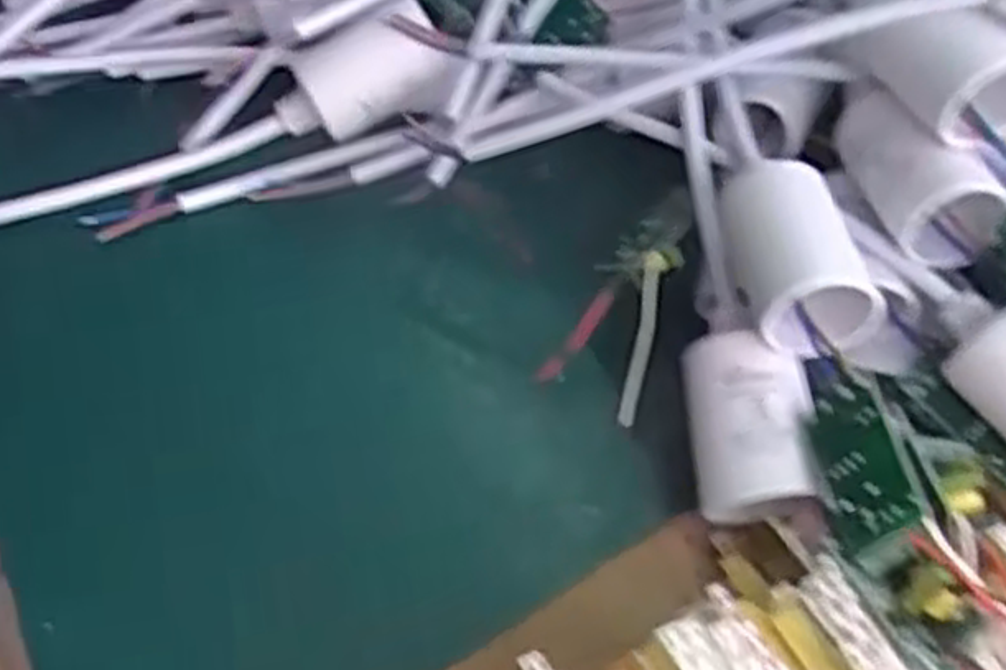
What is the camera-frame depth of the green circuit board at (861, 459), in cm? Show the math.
Edge pixels: (839, 376), (903, 553)
Physical span parallel to the image plane ≈ 4.2 cm
Apparent span = sqrt((903 - 839)^2 + (553 - 376)^2) = 188 px
Focal length ≈ 1180 px
Depth = focal length * physical span / apparent span = 1180 * 4.2 / 188 = 26.4 cm
